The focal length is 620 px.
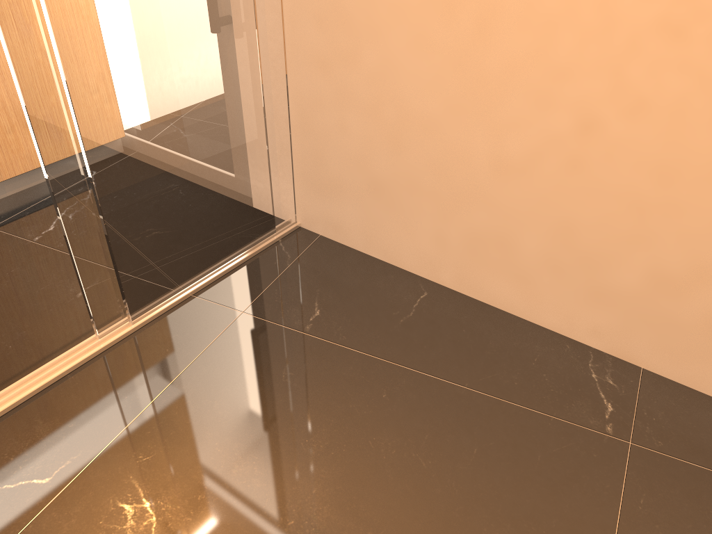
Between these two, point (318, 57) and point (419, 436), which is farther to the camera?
point (318, 57)

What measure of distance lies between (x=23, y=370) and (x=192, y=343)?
538 mm

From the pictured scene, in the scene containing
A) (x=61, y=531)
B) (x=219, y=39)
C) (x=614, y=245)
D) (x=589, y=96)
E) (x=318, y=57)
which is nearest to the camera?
(x=61, y=531)

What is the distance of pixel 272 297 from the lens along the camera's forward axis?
2314 millimetres

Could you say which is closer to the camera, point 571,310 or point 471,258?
point 571,310

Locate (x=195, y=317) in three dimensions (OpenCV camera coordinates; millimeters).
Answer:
(-577, 181, 2218)

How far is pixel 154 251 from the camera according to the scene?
2.12m

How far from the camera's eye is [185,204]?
2.16 meters

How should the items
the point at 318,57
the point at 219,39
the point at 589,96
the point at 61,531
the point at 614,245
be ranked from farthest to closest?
the point at 318,57 → the point at 219,39 → the point at 614,245 → the point at 589,96 → the point at 61,531

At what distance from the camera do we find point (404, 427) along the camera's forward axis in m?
1.81

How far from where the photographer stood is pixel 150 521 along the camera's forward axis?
5.12 feet

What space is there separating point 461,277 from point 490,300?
5.3 inches

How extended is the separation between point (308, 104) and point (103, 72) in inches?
32.3

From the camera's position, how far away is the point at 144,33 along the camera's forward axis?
180 centimetres

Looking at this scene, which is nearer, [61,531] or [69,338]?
[61,531]

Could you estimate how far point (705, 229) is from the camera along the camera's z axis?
5.53ft

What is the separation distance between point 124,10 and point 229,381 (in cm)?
113

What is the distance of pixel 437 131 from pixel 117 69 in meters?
1.01

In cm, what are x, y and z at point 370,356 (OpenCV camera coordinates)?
(5, 30, 205)

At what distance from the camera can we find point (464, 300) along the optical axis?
230 cm

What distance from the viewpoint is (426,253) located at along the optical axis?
2349 millimetres

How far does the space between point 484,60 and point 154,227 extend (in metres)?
1.19

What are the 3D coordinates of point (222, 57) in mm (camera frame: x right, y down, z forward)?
(-448, -701, 2062)
